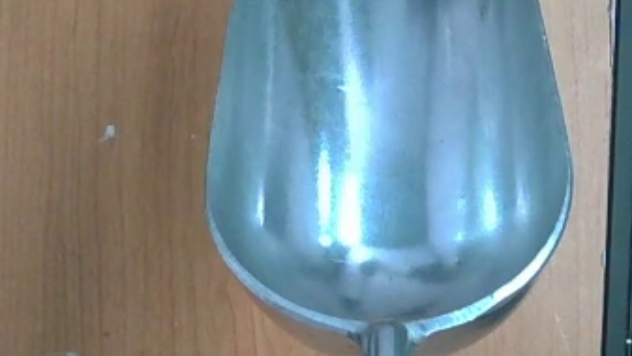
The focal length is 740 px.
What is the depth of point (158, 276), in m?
0.294
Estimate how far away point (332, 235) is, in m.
0.114
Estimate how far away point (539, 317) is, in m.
0.301
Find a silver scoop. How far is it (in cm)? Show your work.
Location: (392, 177)
Opposite edges: (233, 270), (539, 270)
Size in the image = 539 - 233 = 306 px
Real size ≈ 4.7 cm
Distance from the camera = focal length · real size / size in the image = 740 · 4.7 / 306 = 11.4 cm
